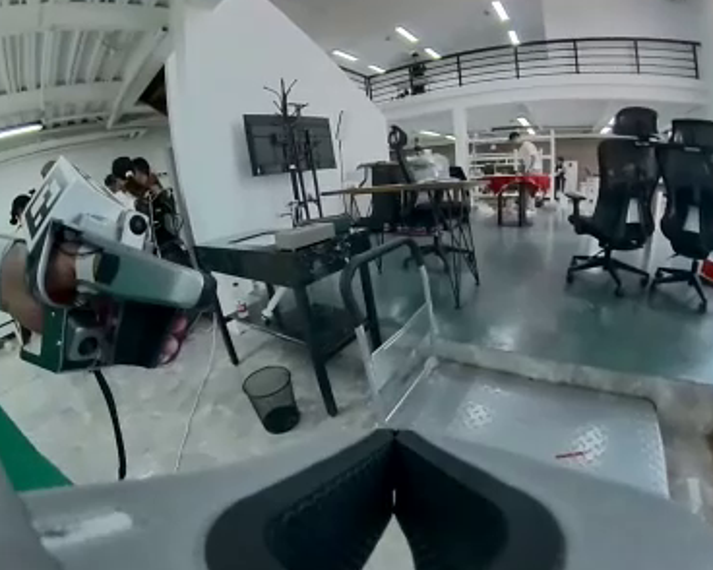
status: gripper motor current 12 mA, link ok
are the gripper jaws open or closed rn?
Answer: closed, tips touching
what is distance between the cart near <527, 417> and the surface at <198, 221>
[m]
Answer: 3.10
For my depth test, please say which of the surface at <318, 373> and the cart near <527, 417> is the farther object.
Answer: surface at <318, 373>
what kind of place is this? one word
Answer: workshop
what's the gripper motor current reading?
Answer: The gripper motor current is 12 mA.
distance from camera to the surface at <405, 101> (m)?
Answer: 6.31
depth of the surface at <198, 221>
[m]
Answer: 2.77
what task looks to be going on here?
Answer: No clear task is visible, but someone seems to be holding another gripper device off to the left.
